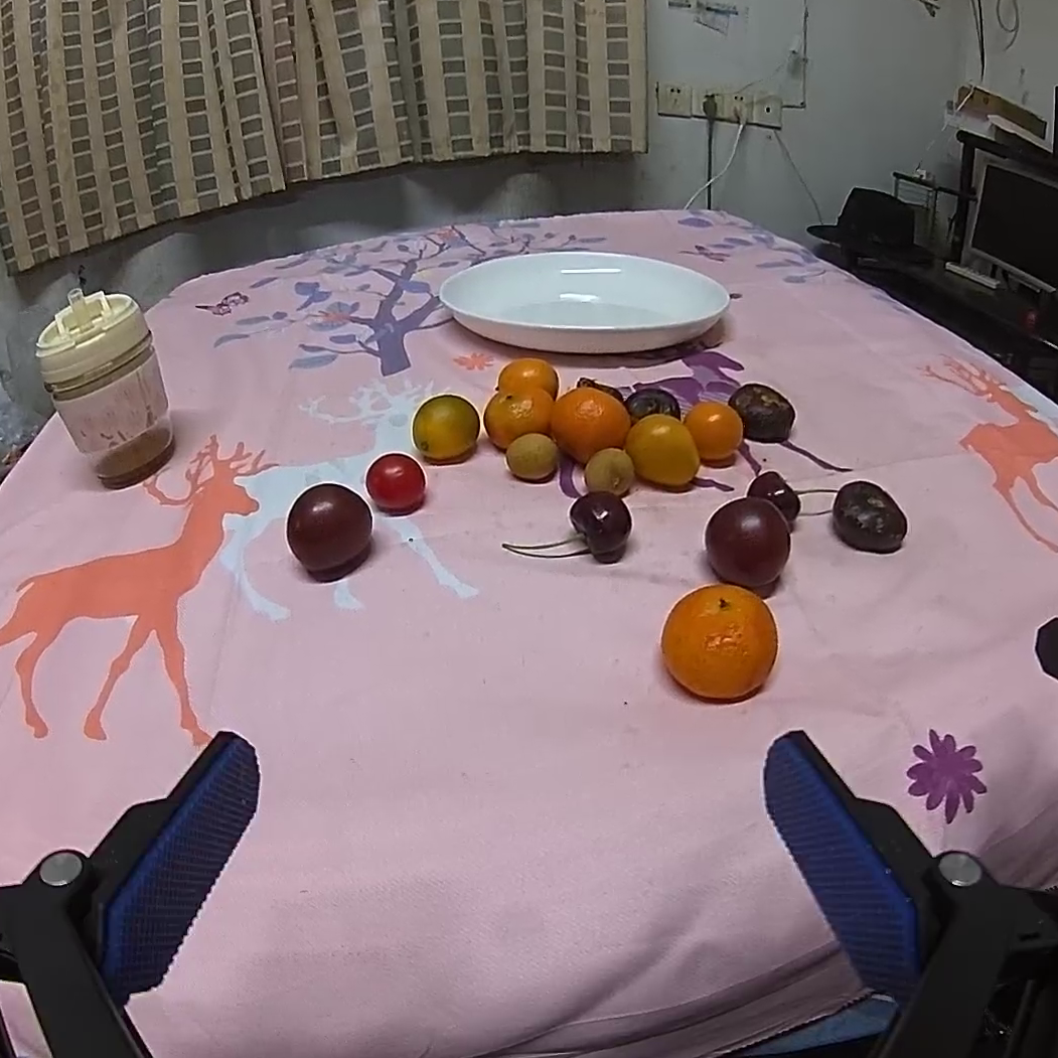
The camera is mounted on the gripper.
Prompt: If someone looked at this image through the back of the sheet, on which side of the lidded jar would they see the dark wrinkled fruit near (871, 514), left or right?
Options: right | left
Response: left

Prompt: If you tore the picture into two strips with a vertical tear separating the dark plum from the lidded jar, which strip would the dark plum be on, the left or right strip?
Options: left | right
Response: right

Prompt: Would moving the dark plum a bit to the left, as the camera sees it, bring it sideways closer to the dark wrinkled fruit near (871, 514)?
Options: no | yes
Response: no

